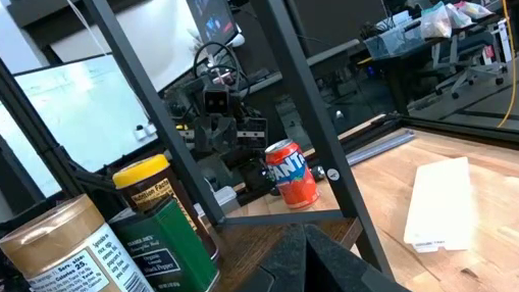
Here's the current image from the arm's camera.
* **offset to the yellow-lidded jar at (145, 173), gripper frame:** 0.116 m left, 0.034 m down and 0.162 m forward
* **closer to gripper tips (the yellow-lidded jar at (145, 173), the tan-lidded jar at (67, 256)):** The tan-lidded jar
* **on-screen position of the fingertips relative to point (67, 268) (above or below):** Above
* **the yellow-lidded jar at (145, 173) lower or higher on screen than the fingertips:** Higher
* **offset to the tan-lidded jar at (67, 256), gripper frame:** 0.135 m left, 0.057 m down and 0.074 m forward
